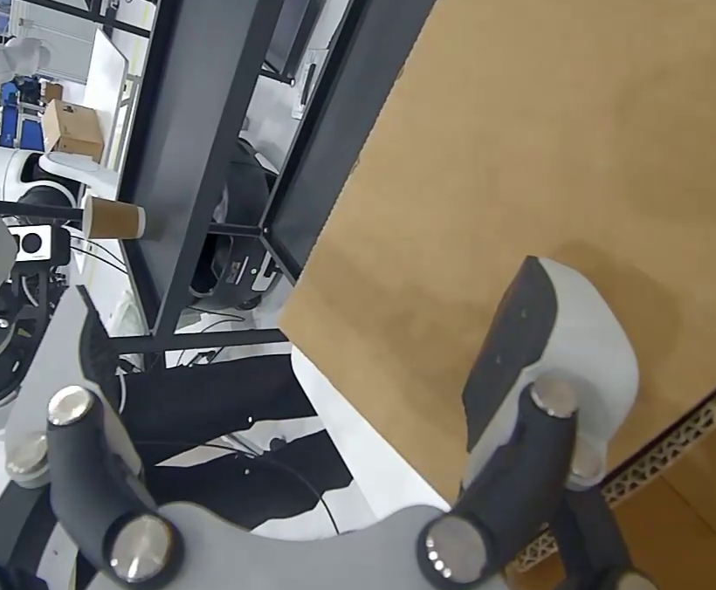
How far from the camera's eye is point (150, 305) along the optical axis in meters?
0.59

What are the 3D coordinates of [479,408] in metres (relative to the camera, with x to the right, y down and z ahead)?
(0.026, 0.025, 0.098)

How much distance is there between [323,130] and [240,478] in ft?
2.20

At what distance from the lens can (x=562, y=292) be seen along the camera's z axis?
86mm

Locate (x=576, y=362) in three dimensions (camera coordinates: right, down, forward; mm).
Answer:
(39, 12, 80)

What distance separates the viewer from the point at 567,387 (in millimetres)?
75

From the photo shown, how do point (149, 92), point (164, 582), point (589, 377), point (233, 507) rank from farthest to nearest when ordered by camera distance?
1. point (233, 507)
2. point (149, 92)
3. point (589, 377)
4. point (164, 582)

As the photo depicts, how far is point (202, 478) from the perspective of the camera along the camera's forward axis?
2.569ft

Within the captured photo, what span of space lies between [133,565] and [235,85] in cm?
44.2

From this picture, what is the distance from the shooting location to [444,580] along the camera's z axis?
5.9 cm

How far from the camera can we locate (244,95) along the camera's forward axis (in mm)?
414

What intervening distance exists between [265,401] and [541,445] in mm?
857

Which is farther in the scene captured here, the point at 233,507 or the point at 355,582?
the point at 233,507

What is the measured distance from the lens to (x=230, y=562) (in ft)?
0.20

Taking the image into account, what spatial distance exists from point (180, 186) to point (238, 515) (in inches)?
23.93

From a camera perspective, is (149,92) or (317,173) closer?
(149,92)

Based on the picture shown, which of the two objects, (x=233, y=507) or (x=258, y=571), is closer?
(x=258, y=571)

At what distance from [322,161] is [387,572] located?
0.78 m

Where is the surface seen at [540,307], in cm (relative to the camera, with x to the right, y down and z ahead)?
(3.6, 0.3, 8.9)

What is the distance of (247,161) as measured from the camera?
1133 millimetres

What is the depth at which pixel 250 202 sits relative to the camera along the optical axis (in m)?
1.12

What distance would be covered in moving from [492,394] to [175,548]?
0.212ft

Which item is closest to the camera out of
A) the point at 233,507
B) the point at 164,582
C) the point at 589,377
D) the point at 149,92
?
the point at 164,582
